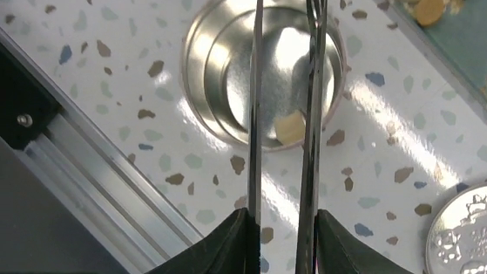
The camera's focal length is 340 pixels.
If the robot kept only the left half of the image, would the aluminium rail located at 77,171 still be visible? yes
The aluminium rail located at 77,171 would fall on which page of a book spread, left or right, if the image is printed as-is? left
